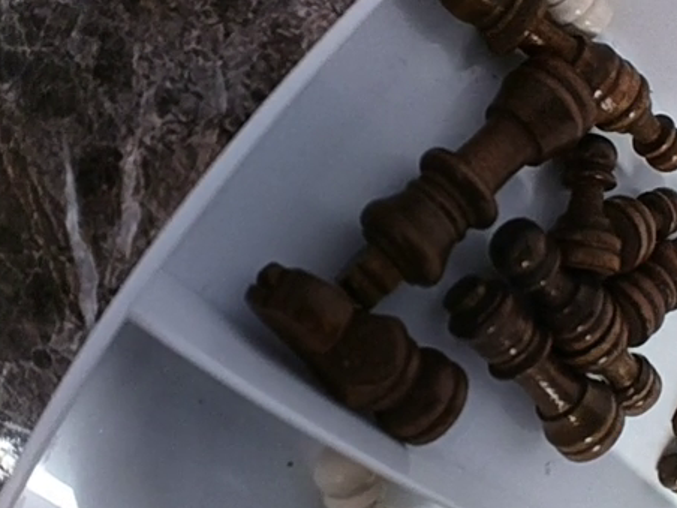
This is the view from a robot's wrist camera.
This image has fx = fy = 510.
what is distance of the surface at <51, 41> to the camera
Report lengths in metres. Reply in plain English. 0.071 meters or so.
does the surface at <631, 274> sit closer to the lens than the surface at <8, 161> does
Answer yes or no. No
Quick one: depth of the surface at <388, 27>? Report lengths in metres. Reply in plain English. The camera is 0.086 meters from the surface at <388, 27>.
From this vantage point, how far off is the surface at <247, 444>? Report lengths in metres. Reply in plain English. Somewhere near 0.087 meters.
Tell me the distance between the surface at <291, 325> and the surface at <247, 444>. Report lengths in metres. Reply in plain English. About 0.027 meters, straight-line.
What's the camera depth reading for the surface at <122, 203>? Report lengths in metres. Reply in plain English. It's about 0.078 meters away.
